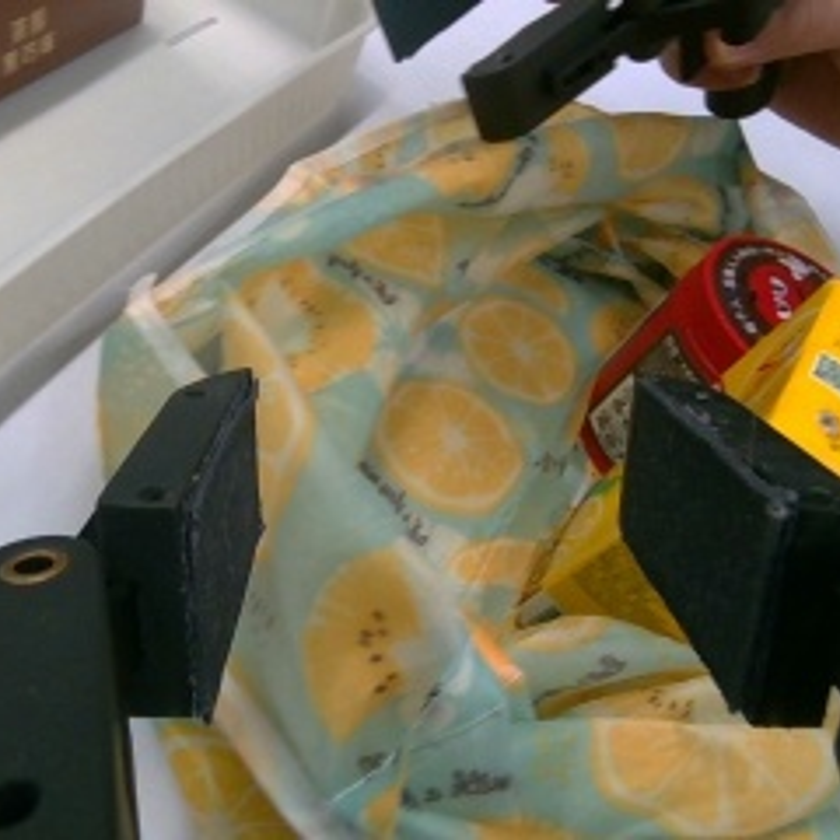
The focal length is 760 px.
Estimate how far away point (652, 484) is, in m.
0.095
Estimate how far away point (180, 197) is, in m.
0.248
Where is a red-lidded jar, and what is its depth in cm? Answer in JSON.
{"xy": [757, 278], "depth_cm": 22.3}
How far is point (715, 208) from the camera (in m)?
0.294
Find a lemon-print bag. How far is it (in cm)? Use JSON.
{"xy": [425, 288], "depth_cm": 21.4}
